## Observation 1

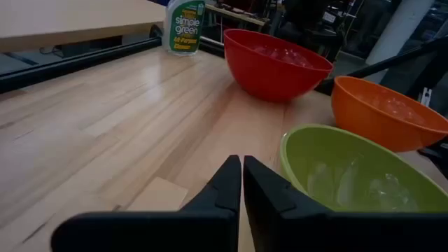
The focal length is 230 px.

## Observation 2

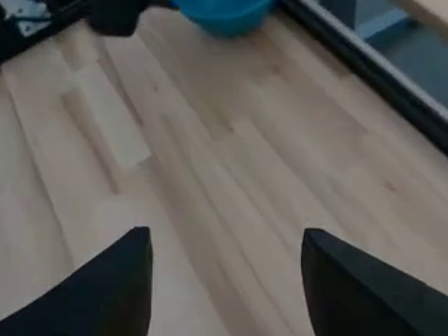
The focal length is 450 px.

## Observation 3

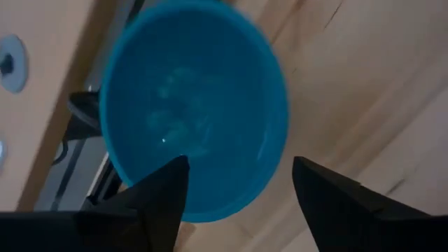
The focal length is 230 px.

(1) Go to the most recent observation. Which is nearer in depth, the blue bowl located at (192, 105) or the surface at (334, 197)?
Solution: surface at (334, 197)
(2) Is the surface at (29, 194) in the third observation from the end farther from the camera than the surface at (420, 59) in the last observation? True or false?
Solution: True.
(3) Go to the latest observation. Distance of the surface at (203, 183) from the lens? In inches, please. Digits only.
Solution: 6.8
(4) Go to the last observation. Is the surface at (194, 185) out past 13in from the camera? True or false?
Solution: False.
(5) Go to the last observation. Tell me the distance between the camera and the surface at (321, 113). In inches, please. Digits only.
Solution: 7.0
